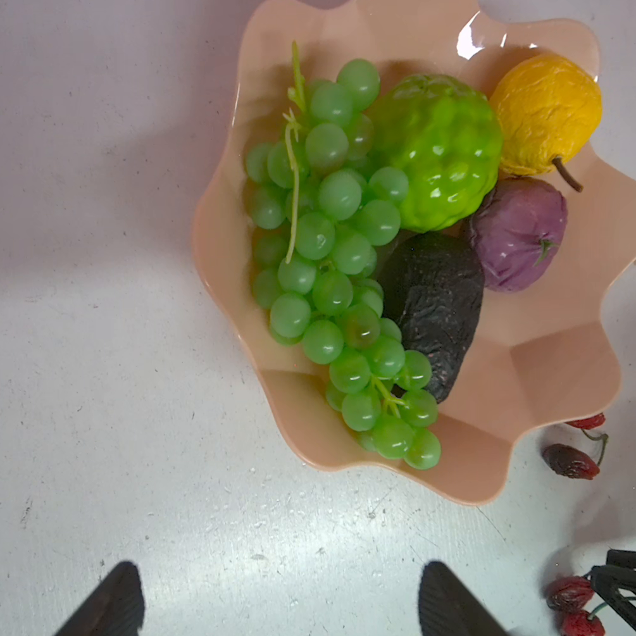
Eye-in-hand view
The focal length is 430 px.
<question>To get to the fruit bowl @ (539, 376), must the bumpy lime-green ball move right or left in the picture?</question>
<answer>right</answer>
<question>Relative to the photo, should the fruit bowl @ (539, 376) be pushed down or up so it arrives at the dark avocado?</question>
<answer>up</answer>
<question>if the fingers only open to 3.1 centimeters, is the bumpy lime-green ball narrow enough for them?</question>
<answer>no</answer>
<question>Looking at the picture, would you say the dark avocado is left or right of the fruit bowl @ (539, 376)?</question>
<answer>left</answer>
<question>Image-space vertical direction of the dark avocado relative to the bumpy lime-green ball: up or down?</question>
<answer>down</answer>
